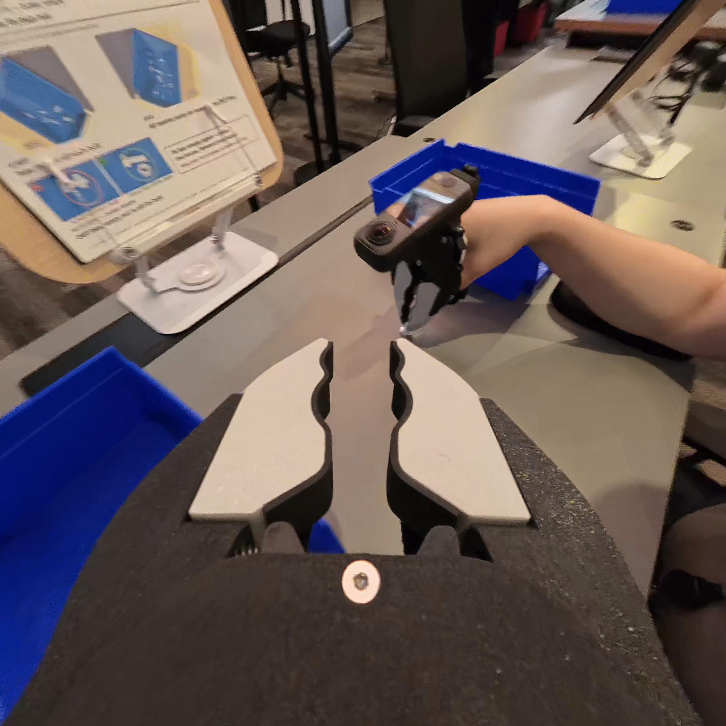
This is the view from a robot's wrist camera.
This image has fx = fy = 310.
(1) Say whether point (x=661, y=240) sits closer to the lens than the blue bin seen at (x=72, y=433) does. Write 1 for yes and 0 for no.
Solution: 0
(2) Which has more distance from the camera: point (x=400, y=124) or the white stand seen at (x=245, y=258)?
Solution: point (x=400, y=124)
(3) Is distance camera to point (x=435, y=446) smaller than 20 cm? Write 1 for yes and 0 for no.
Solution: 1
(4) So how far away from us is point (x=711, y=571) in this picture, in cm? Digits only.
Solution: 30.7
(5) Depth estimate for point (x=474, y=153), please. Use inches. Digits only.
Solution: 21.9
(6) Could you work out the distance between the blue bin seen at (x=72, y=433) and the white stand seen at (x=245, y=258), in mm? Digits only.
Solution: 356
